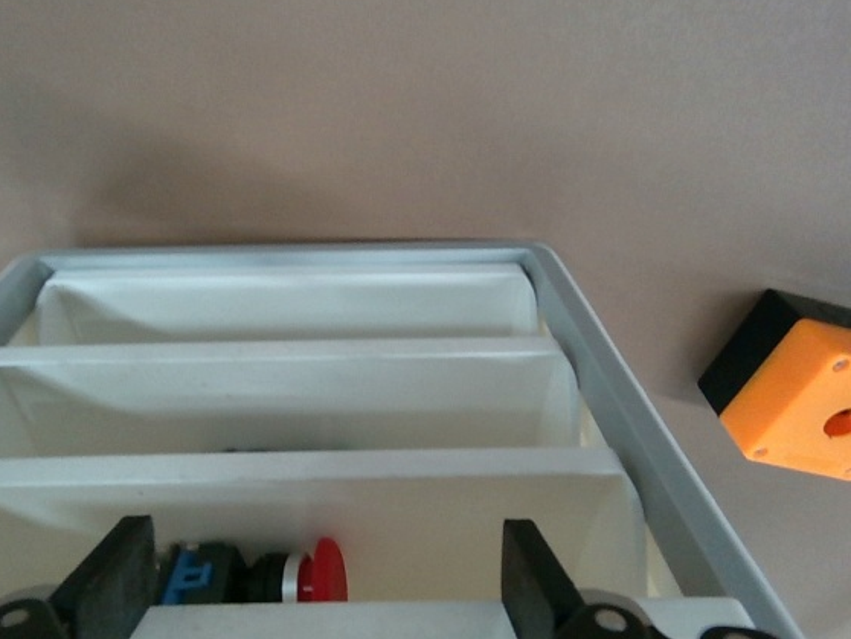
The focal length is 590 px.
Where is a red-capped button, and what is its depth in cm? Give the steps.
Position in the image: (319, 574)
Endpoints: (298, 569), (345, 569)
Span in the image = 345 - 298 = 47 px
Physical span: about 1.7 cm
Distance from the camera = focal length * physical span / span in the image = 590 * 1.7 / 47 = 21.3 cm
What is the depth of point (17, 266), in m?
0.306
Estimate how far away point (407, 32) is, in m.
0.264
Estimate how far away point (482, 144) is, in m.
0.291
